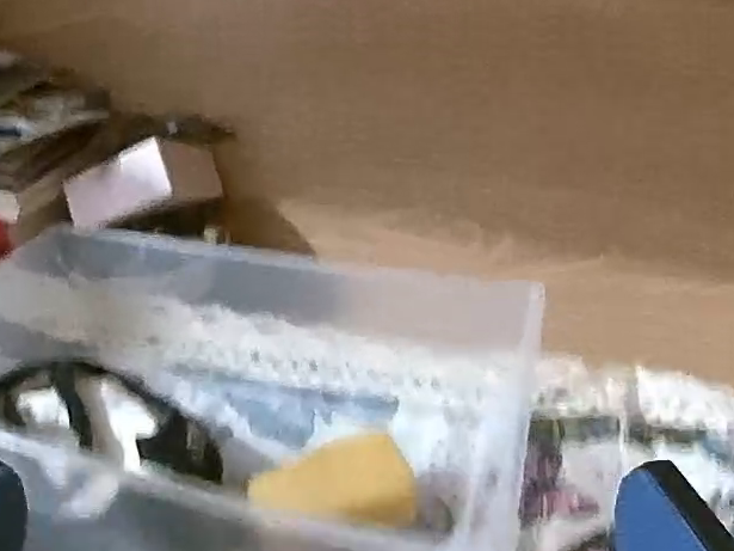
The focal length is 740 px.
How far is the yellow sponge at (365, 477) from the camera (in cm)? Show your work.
Actual size ≈ 5.1 cm
Edges: (276, 467), (416, 483)
Size in pixels = √((416 − 276)² + (483 − 467)²) = 141 px
Depth = focal length × actual size ÷ size in pixels = 740 × 5.1 ÷ 141 = 26.8 cm
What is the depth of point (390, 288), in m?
0.323
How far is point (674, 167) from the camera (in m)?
0.362
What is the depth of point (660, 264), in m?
0.387
